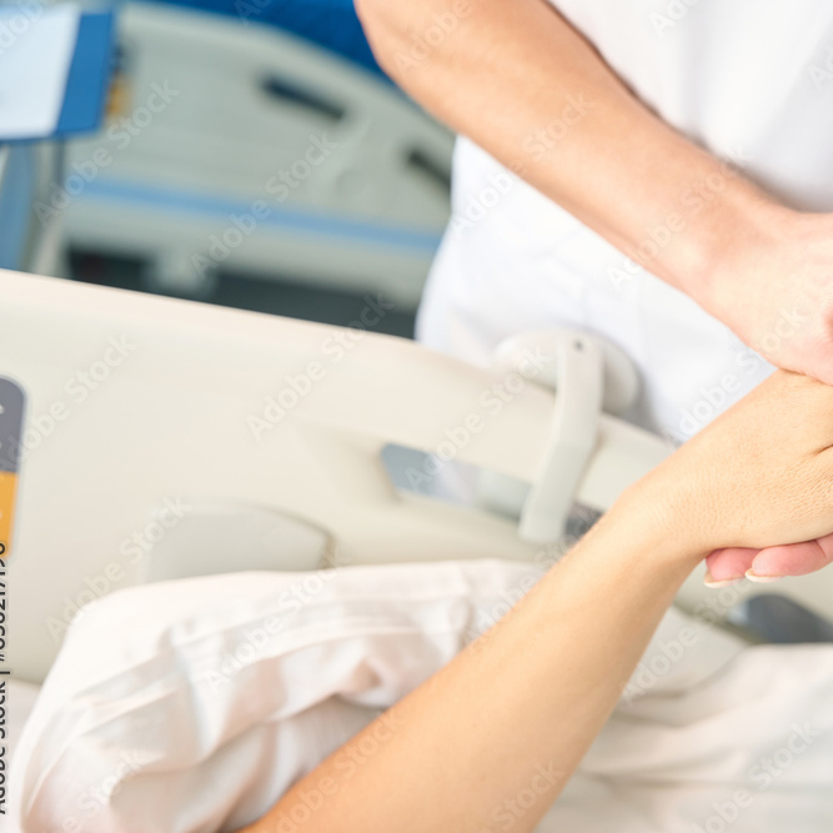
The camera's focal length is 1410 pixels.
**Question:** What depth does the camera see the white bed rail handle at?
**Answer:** 58.6 centimetres

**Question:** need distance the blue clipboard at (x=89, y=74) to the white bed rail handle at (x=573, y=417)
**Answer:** 49.5 centimetres

